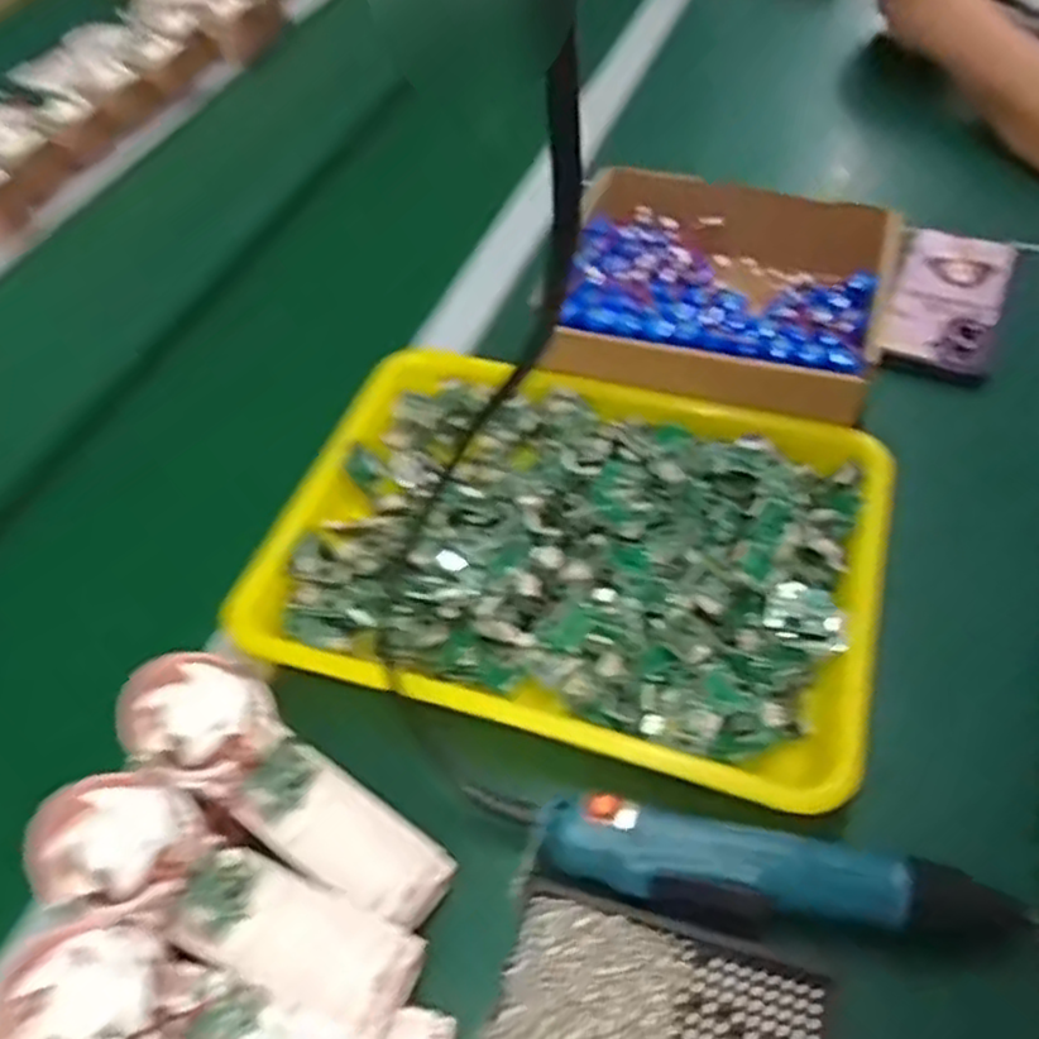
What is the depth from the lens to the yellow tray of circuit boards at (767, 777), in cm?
50.2
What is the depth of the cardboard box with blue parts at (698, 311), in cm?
59.9
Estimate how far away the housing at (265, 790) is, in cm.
41.3
